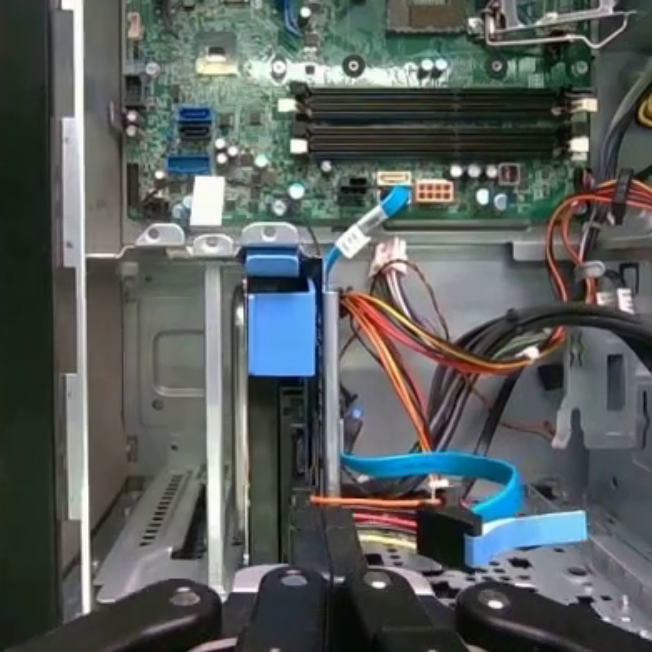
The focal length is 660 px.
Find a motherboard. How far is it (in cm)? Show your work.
Pixel: (314, 67)
Edges: (127, 48), (589, 48)
Apparent span = 589 - 127 = 462 px
Real span ≈ 24.3 cm
Distance = focal length × real span / apparent span = 660 × 24.3 / 462 = 34.7 cm
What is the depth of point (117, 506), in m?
0.31
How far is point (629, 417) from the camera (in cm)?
30.8
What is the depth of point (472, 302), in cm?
36.2
